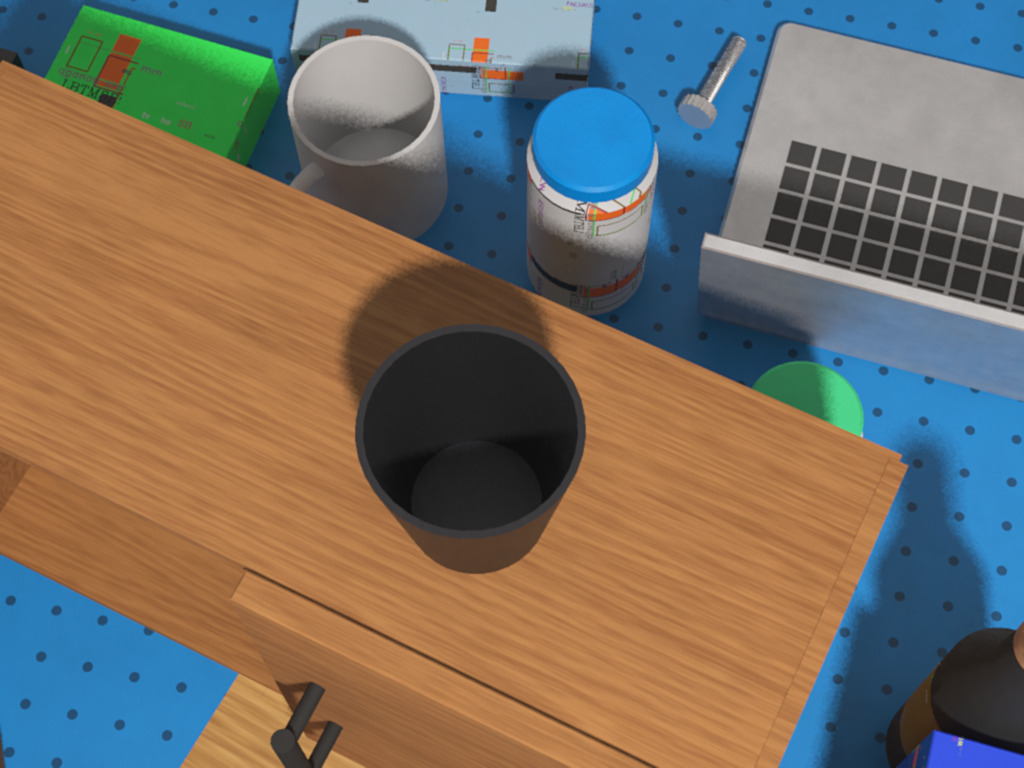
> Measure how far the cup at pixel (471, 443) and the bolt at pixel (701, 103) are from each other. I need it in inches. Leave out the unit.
17.0
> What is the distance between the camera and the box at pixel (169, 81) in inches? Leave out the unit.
42.5
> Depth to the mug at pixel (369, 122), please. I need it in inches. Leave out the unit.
43.2
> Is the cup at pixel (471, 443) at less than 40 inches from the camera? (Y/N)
Y
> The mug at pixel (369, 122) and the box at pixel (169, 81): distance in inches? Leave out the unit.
4.9
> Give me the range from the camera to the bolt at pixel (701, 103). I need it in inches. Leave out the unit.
42.7
